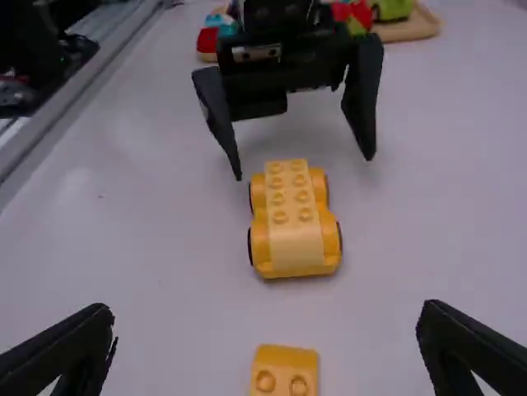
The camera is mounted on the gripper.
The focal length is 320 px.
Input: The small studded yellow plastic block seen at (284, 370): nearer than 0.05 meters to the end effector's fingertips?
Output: No
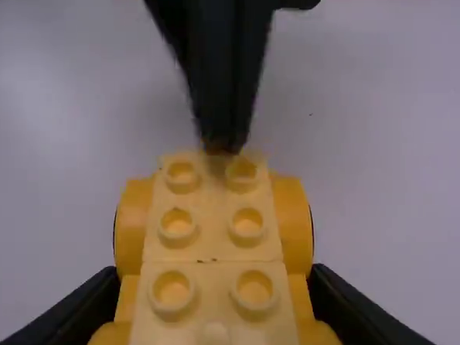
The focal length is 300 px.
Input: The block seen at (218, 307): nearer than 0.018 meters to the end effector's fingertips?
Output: No
